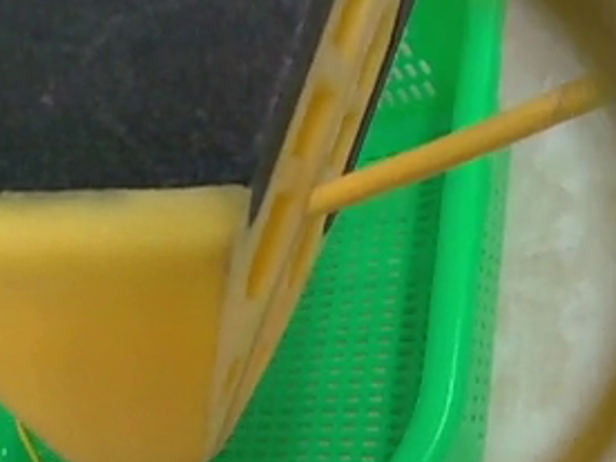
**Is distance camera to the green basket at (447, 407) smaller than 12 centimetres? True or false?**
false

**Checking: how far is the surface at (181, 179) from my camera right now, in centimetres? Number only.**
6.7

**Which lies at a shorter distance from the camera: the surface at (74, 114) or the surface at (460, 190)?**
surface at (74, 114)

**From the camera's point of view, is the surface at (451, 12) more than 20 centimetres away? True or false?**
true

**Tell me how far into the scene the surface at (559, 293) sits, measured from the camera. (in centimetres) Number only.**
35.4

